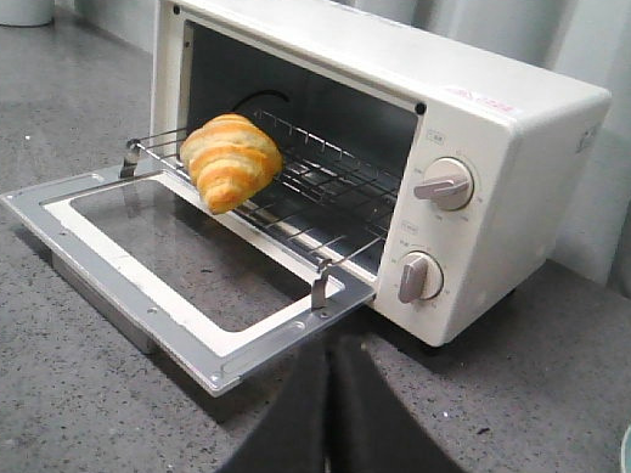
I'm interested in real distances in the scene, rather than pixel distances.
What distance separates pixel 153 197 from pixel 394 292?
0.27 m

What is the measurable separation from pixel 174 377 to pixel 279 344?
73mm

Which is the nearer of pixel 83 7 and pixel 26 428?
pixel 26 428

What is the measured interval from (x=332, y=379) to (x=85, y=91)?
0.85m

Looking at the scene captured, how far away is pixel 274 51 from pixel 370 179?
0.740ft

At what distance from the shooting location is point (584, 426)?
0.43 metres

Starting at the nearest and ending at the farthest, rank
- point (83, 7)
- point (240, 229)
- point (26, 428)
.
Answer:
point (26, 428) < point (240, 229) < point (83, 7)

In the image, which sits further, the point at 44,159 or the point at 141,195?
the point at 44,159

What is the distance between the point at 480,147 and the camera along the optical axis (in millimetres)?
367

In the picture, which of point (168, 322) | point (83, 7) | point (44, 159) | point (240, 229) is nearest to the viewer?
point (168, 322)

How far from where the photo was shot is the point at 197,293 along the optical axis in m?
0.48

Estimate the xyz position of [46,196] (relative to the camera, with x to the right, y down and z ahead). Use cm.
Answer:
(-23.1, -3.5, 52.4)

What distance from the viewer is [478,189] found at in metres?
0.38

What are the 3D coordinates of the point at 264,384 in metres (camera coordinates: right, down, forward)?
(-0.035, 0.102, 0.415)

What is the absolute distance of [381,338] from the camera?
0.48 meters

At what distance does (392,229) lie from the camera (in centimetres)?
43.6

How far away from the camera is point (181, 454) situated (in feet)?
1.17

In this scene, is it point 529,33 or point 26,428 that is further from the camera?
point 529,33

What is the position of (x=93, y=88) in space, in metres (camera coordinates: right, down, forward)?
(-0.321, -0.215, 0.873)

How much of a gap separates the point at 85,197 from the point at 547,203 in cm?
40.0

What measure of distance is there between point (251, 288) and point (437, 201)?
185 mm

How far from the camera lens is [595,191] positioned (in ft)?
1.98

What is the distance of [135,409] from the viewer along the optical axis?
0.38 metres
